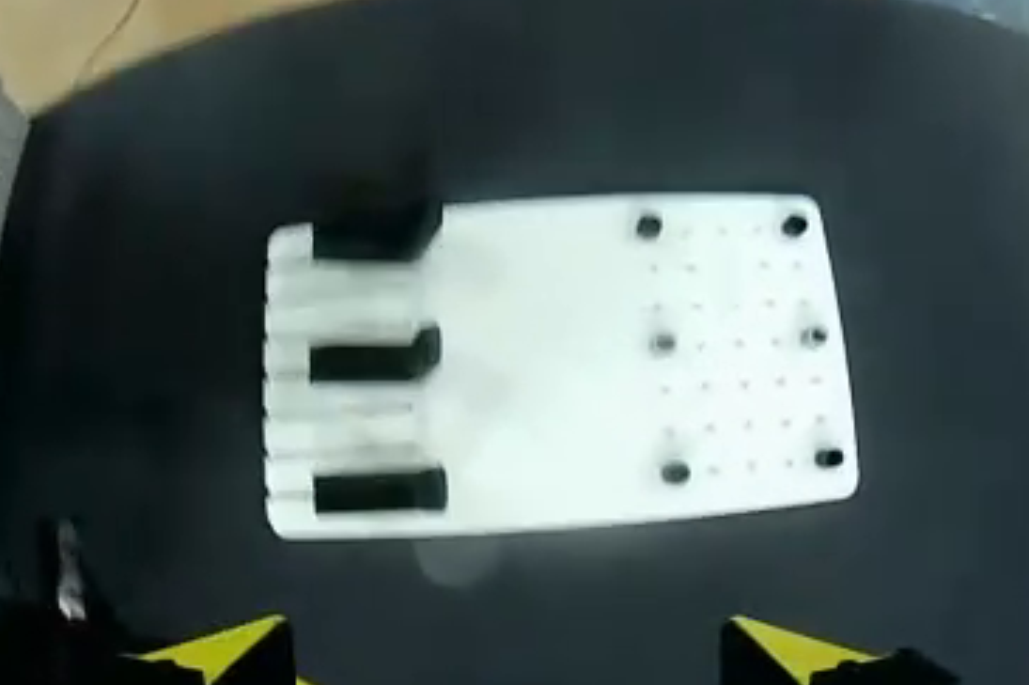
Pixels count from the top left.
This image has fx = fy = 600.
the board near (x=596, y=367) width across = 6.5 in
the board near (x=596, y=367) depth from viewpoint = 11.0 in
